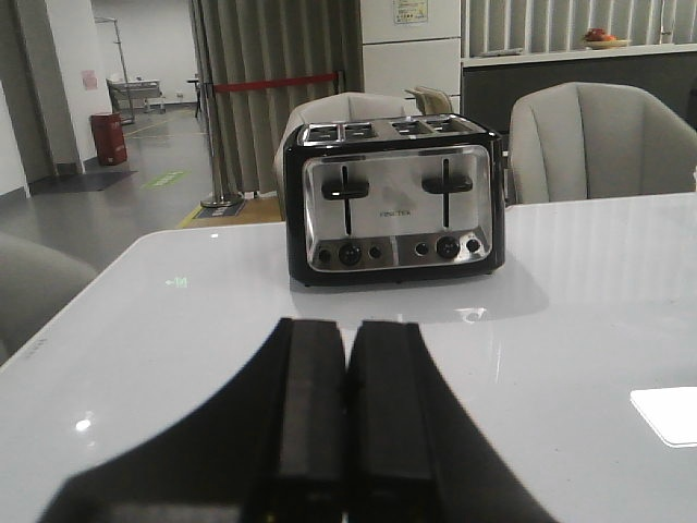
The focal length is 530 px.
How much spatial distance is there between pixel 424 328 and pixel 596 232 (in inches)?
14.95

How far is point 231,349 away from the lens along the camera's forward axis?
0.535 metres

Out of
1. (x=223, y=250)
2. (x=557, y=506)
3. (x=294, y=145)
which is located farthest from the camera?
(x=223, y=250)

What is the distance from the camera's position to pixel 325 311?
1.974ft

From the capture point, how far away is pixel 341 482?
74 mm

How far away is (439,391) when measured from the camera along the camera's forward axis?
0.092m

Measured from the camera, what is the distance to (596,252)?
0.709m

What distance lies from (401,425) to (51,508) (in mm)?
47

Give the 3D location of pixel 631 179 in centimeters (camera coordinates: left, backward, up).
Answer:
(-71.8, -137.3, 14.8)

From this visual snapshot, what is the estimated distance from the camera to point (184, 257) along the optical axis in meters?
0.804

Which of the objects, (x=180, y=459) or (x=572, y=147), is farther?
(x=572, y=147)

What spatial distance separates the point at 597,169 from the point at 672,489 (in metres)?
1.204

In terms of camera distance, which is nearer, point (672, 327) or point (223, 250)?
point (672, 327)

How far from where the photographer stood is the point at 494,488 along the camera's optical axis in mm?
71

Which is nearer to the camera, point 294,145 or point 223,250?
point 294,145

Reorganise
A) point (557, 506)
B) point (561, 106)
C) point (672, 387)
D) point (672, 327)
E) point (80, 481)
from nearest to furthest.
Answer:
point (80, 481) → point (557, 506) → point (672, 387) → point (672, 327) → point (561, 106)

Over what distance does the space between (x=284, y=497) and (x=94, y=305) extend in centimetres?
66.8

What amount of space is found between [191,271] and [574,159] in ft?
3.489

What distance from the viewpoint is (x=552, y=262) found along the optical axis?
68.8 centimetres

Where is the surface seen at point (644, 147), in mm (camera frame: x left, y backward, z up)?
(-745, -1361, 226)

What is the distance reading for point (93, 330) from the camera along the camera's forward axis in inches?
23.49

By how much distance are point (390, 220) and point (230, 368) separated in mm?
247

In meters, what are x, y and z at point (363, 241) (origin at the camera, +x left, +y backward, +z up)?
(-0.016, -0.631, -0.005)
